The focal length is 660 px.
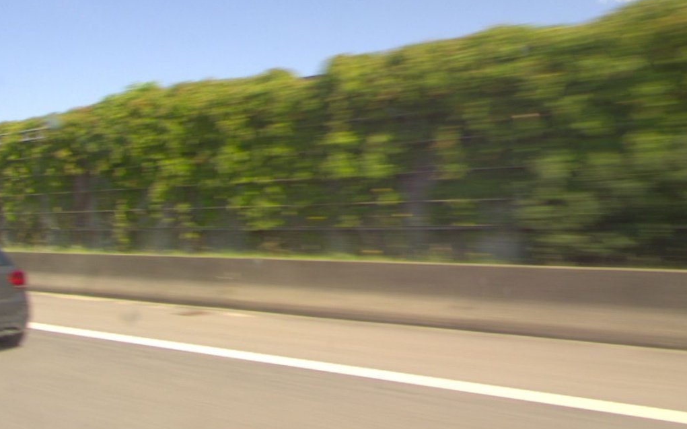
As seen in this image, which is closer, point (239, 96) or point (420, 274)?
point (420, 274)

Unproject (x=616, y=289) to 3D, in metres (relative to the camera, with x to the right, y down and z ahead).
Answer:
(3.39, 0.90, 7.81)

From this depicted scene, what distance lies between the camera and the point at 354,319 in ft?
34.2

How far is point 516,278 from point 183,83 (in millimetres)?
10477

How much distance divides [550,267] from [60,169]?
631 inches

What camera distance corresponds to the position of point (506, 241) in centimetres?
1102

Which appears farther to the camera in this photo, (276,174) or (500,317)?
(276,174)

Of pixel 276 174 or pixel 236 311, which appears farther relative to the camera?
pixel 276 174

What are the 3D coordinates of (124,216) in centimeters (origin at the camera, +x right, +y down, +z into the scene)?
(-549, 6, 1824)

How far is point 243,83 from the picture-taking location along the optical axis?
1517cm

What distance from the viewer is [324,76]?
13198mm

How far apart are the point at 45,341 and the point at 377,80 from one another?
7.05 meters

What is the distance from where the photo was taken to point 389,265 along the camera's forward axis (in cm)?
1026

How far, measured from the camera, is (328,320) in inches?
417

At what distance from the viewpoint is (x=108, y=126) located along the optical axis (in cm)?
1802

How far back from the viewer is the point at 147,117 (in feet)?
55.9

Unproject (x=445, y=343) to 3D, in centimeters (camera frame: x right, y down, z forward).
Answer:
(129, 156, 819)

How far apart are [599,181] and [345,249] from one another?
18.6 feet

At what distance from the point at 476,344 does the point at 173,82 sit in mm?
11252

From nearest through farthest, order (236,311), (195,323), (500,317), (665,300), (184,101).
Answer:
(665,300), (500,317), (195,323), (236,311), (184,101)

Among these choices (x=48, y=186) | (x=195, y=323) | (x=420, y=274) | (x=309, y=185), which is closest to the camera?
(x=420, y=274)

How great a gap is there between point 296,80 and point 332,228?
10.0 ft

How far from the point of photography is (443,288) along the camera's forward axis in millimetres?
9552
